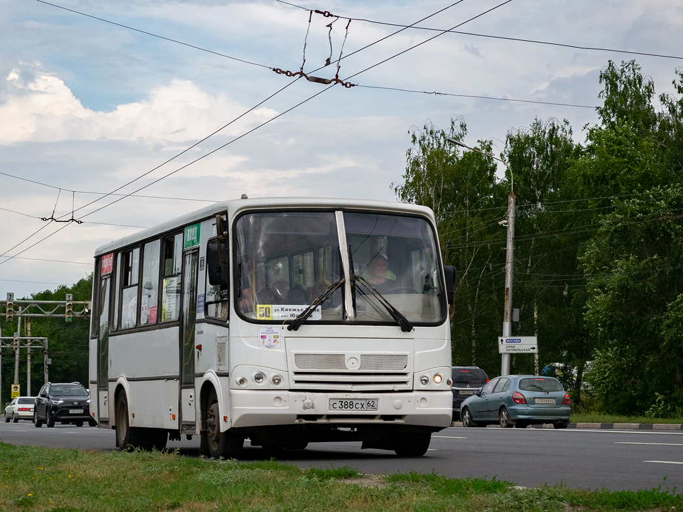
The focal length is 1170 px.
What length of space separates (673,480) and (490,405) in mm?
19670

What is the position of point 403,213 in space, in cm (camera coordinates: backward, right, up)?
(-1389, 73, 51)

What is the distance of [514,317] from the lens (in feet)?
125

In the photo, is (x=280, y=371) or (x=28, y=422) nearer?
(x=280, y=371)

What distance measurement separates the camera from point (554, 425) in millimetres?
29550

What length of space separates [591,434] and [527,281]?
40.6 m

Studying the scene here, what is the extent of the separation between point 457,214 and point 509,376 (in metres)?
29.4

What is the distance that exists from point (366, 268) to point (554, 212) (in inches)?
1938

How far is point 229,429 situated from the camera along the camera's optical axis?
1298cm

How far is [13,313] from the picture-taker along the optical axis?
57.5 metres

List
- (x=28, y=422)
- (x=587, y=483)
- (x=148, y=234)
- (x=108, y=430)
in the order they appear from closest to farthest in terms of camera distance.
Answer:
(x=587, y=483) < (x=148, y=234) < (x=108, y=430) < (x=28, y=422)

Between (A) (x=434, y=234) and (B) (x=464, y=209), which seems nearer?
(A) (x=434, y=234)

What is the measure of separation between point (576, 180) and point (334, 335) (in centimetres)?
4421

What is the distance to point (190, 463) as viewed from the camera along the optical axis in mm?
11445

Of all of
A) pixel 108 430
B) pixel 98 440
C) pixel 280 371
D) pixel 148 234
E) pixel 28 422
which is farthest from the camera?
pixel 28 422

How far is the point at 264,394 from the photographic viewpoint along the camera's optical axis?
502 inches

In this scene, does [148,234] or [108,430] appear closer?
[148,234]

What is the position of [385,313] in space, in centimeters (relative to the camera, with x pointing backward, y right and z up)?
(-1324, 50, -65)

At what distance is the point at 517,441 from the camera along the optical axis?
60.8 feet

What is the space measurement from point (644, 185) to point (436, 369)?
132 ft

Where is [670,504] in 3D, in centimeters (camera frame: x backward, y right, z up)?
(-751, 211, -159)

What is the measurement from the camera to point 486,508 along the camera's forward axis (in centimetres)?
733

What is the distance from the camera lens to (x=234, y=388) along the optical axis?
12.8m
